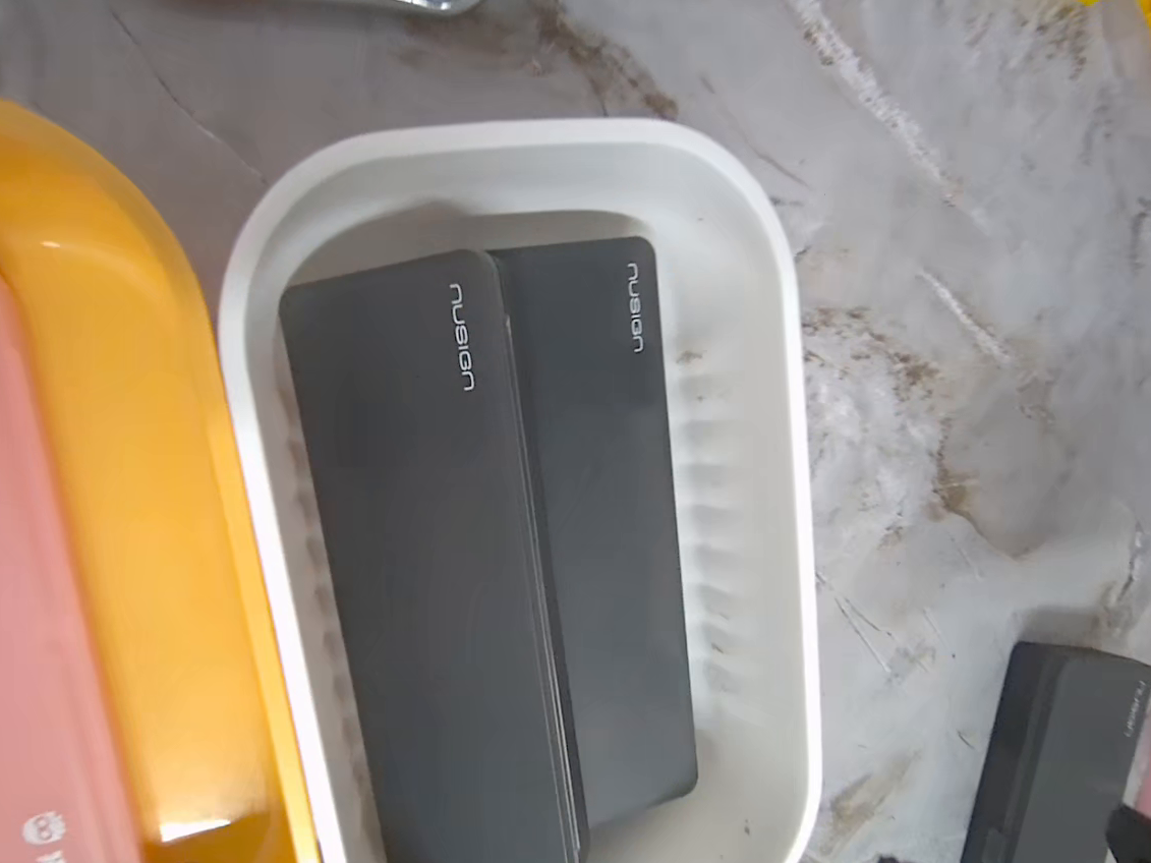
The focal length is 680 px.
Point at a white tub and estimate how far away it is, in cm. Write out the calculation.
Pixel: (389, 197)
Edge pixels: (273, 613), (808, 505)
Size in pixels = sqrt((808 - 273)^2 + (613 - 505)^2) = 546 px
Physical size ≈ 16.1 cm
Distance = focal length * physical size / size in pixels = 680 * 16.1 / 546 = 20.1 cm
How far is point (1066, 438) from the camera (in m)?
0.338
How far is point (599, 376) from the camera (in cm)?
23.0
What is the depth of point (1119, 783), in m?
0.351
